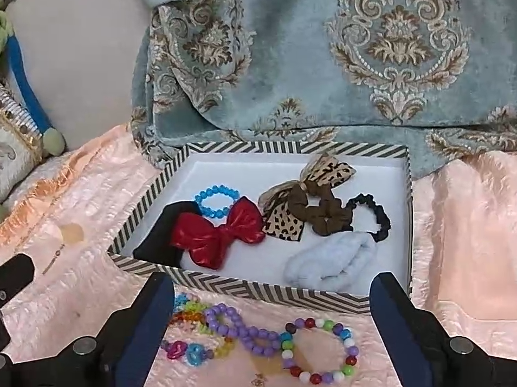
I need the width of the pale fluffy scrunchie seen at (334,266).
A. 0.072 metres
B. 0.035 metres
A
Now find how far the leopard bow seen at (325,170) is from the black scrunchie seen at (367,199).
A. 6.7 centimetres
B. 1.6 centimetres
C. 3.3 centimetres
A
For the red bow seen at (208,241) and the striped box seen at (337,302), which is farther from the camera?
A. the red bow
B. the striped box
A
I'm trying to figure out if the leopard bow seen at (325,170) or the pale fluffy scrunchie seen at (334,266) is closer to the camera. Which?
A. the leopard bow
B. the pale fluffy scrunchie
B
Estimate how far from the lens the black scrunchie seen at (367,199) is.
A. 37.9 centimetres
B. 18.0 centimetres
A
